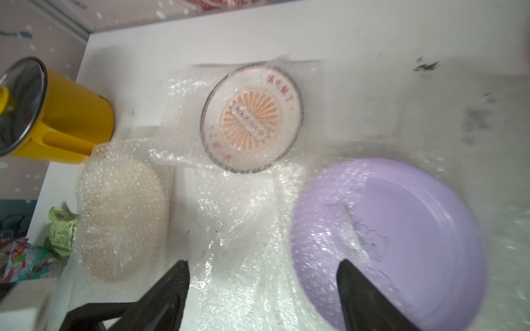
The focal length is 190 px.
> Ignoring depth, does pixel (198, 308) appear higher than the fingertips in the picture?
no
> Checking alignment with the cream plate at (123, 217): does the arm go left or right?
left
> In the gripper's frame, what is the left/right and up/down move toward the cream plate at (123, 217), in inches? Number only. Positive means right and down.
(-9.6, 5.2)
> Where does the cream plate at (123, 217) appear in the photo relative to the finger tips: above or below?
above
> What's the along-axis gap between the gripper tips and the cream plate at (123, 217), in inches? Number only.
7.2
